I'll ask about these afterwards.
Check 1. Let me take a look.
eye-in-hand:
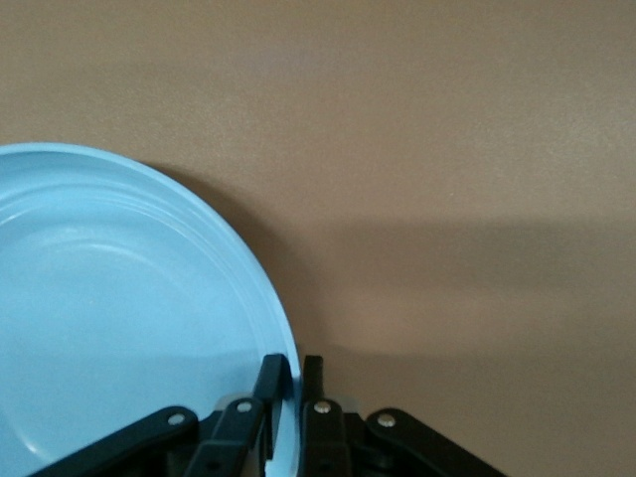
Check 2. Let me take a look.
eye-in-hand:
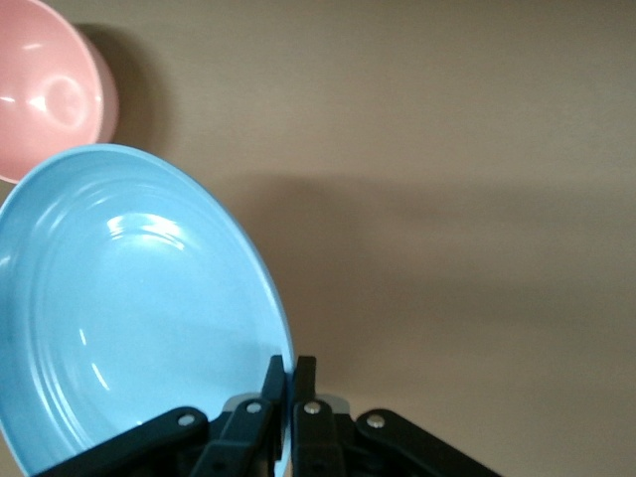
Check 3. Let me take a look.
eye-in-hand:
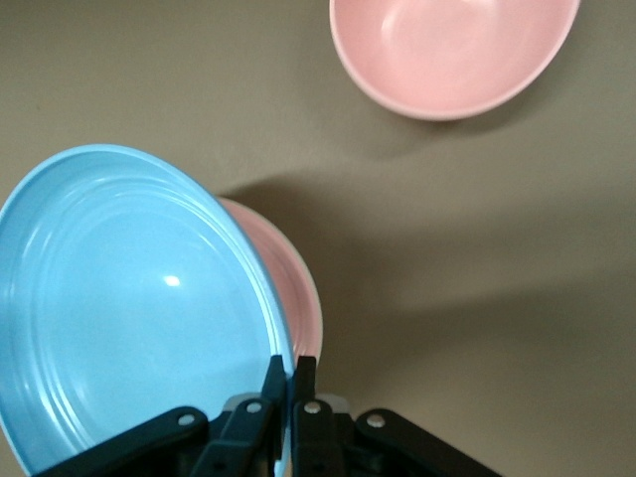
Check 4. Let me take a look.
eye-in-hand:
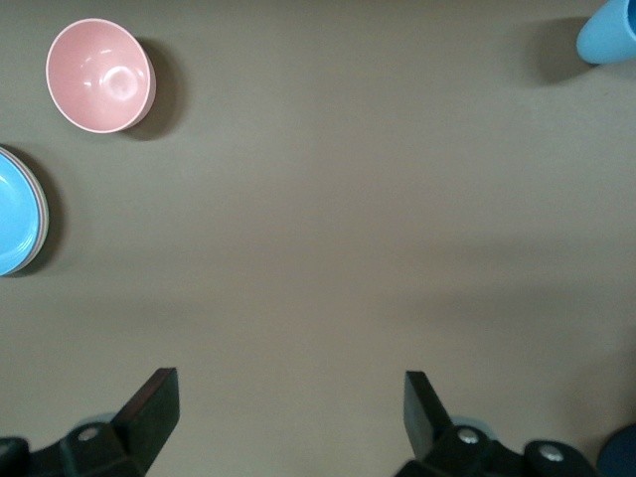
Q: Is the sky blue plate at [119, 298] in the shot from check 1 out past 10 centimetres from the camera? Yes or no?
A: yes
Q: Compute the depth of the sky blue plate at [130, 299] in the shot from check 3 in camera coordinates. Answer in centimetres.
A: 17.4
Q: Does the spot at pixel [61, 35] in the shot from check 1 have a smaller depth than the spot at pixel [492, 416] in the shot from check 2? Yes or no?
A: yes
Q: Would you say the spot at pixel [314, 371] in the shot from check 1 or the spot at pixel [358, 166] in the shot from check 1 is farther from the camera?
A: spot at pixel [358, 166] in the shot from check 1
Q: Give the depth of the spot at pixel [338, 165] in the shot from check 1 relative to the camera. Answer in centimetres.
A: 16.5
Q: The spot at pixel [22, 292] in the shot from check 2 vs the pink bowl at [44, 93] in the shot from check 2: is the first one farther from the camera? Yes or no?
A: no
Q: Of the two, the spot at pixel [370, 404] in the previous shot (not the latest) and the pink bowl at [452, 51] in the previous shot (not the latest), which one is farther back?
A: spot at pixel [370, 404] in the previous shot (not the latest)
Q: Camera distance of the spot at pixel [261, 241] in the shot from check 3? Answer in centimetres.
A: 28.5
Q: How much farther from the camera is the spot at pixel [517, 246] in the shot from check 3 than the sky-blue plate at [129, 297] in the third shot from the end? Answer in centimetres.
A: 9.2
